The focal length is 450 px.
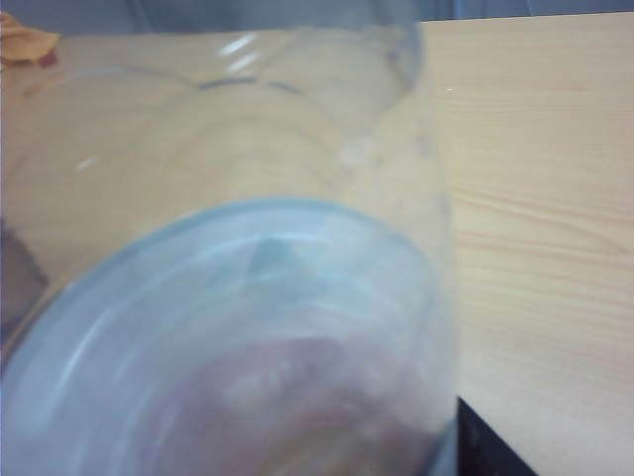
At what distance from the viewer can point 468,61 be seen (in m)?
0.437

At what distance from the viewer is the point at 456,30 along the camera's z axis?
0.509 metres

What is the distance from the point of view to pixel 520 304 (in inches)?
8.31

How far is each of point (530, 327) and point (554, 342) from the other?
0.037 ft

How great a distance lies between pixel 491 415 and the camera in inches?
6.89

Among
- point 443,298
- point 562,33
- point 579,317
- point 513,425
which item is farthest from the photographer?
point 562,33

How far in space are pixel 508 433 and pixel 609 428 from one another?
1.38 inches

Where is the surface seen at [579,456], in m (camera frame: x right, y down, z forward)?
(0.090, 0.077, 0.158)

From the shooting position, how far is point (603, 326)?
0.194 m

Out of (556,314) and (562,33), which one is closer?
(556,314)

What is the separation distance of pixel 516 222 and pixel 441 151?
0.306 ft

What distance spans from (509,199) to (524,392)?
0.127 meters

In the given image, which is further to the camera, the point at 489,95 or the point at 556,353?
the point at 489,95

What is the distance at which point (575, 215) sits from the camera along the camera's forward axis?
25.0cm

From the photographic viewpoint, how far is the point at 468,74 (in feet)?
1.361

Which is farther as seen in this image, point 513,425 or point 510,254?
point 510,254

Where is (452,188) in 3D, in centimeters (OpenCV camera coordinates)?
(8.3, -3.1, 29.0)

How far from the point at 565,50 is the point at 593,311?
0.313 meters

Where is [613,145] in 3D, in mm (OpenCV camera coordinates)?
(188, -59, 292)

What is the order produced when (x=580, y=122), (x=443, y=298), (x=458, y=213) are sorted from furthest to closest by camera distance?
(x=580, y=122) → (x=458, y=213) → (x=443, y=298)

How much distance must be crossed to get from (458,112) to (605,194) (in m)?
0.141

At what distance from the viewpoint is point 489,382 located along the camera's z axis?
185 mm

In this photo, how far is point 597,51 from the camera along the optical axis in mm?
402
